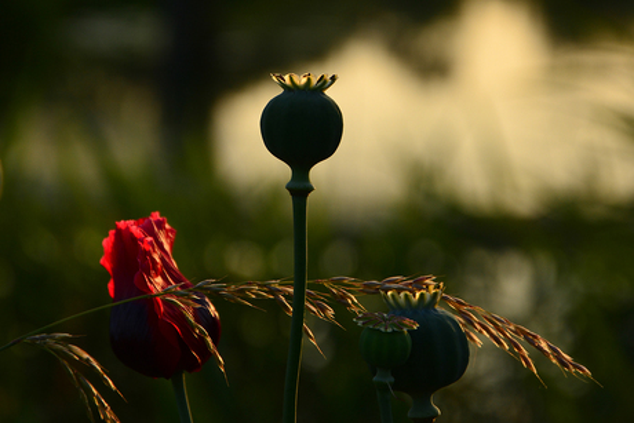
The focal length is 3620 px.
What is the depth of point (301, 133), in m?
1.55
